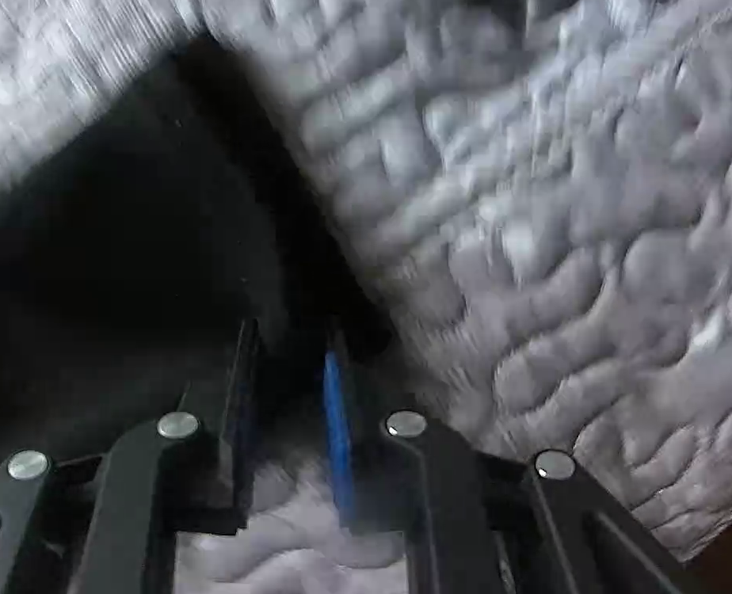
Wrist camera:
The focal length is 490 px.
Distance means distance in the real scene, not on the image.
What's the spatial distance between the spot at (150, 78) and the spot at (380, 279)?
4 in.
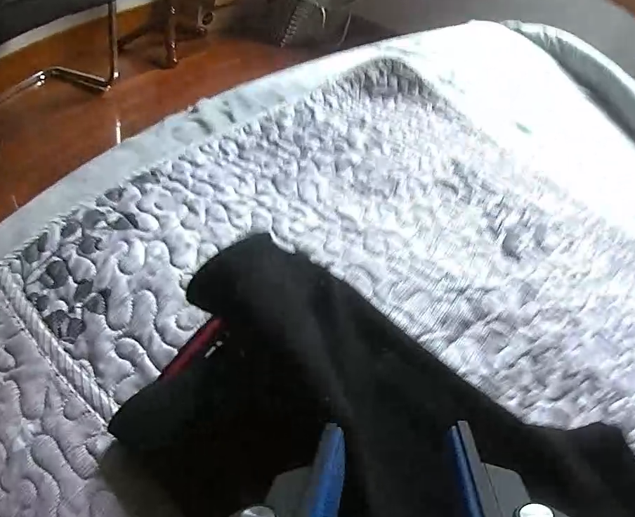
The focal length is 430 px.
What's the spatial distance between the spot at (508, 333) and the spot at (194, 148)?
14 in.
